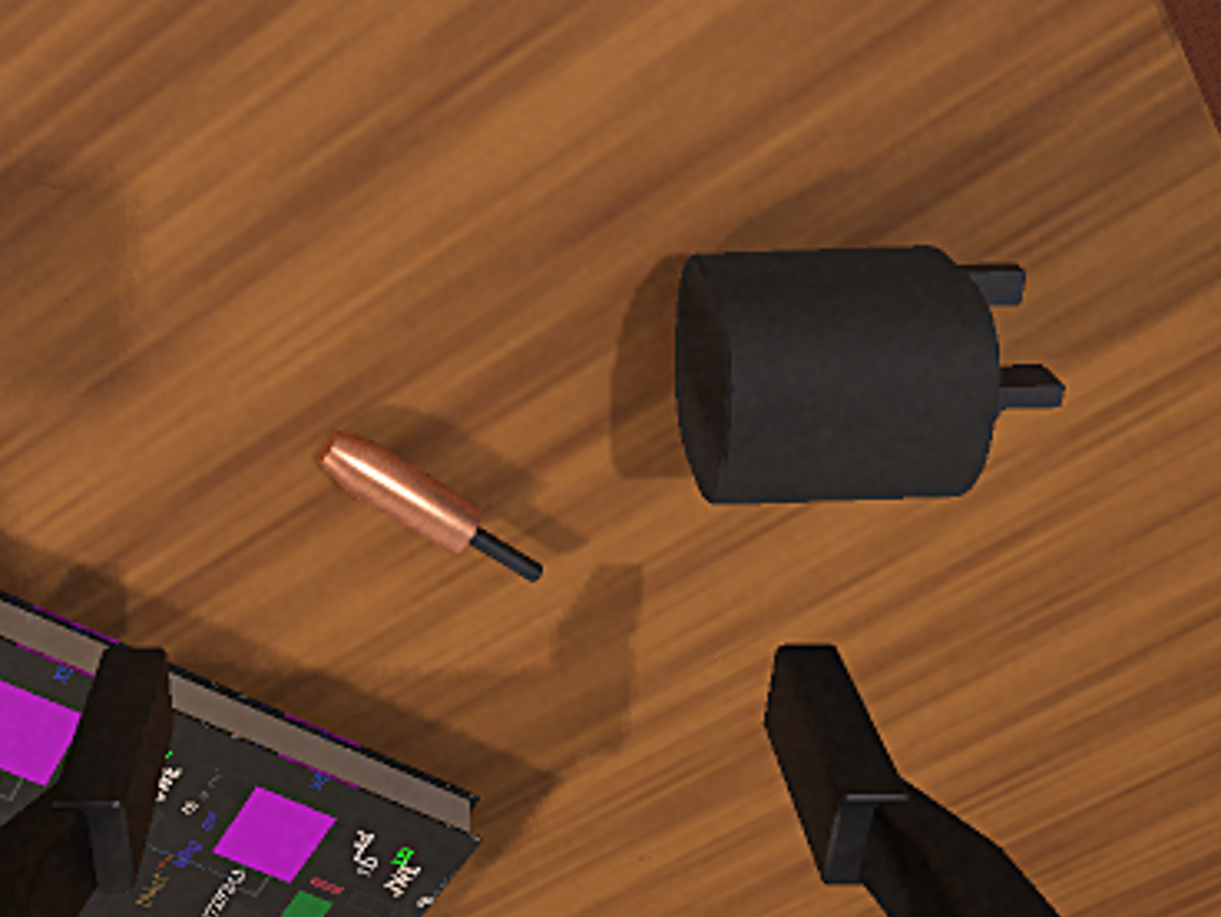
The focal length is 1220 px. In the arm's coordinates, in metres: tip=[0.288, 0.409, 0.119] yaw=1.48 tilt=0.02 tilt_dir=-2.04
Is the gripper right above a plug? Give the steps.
Plug: pixel (415, 501)
Spot straight below the gripper: (463, 464)
Error right in the picture: about -0.010 m
Error up in the picture: about -0.002 m
Picture right, in the arm's axes = (cos(yaw), sin(yaw)) = (cos(1.48), sin(1.48)) = (0.091, 0.996)
Picture up, in the arm's axes = (-sin(yaw), cos(yaw)) = (-0.996, 0.091)
Move = error right * picture right + error up * picture up = -0.010 * (0.091, 0.996) + (-0.002) * (-0.996, 0.091) = (0.001, -0.010) m
New position = tip + move = (0.288, 0.409) + (0.001, -0.010) = (0.289, 0.399) m
Length of the move = sqrt(0.001^2 + (-0.010)^2) = 0.010 m
Lined up (within 0.02 m)? 0.010 < 0.02, so yes
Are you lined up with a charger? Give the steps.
Charger: pixel (845, 372)
Spot straight below the gripper: (463, 464)
Error right in the picture: about 0.056 m
Error up in the picture: about 0.040 m
Picture right, in the arm's axes = (cos(yaw), sin(yaw)) = (cos(1.48), sin(1.48)) = (0.091, 0.996)
Picture up, in the arm's axes = (-sin(yaw), cos(yaw)) = (-0.996, 0.091)
Move = error right * picture right + error up * picture up = 0.056 * (0.091, 0.996) + 0.040 * (-0.996, 0.091) = (-0.035, 0.059) m
New position = tip + move = (0.288, 0.409) + (-0.035, 0.059) = (0.253, 0.468) m
Length of the move = sqrt((-0.035)^2 + 0.059^2) = 0.069 m
Lined up (within 0.02 m)? 0.069 >= 0.02, so no
